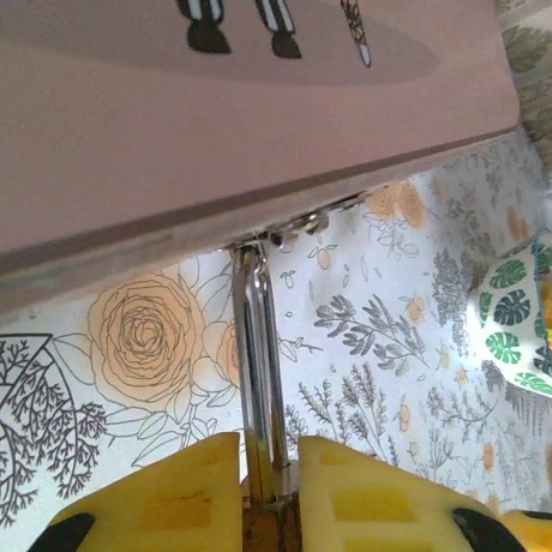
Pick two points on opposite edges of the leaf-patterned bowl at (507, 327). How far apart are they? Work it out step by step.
Real span ≈ 9.4 cm
Opposite edges: (517, 247), (520, 387)
Apparent span = √((520 - 517)² + (387 - 247)²) = 140 px
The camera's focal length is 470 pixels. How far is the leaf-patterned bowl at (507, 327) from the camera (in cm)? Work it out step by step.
Distance from the camera = focal length · real span / apparent span = 470 · 9.4 / 140 = 31.6 cm
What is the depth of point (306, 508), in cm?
6.4
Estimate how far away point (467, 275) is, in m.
0.35
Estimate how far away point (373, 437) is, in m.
0.22
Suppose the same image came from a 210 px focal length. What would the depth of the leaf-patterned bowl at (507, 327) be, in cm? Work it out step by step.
Distance from the camera = focal length · real span / apparent span = 210 · 9.4 / 140 = 14.1 cm
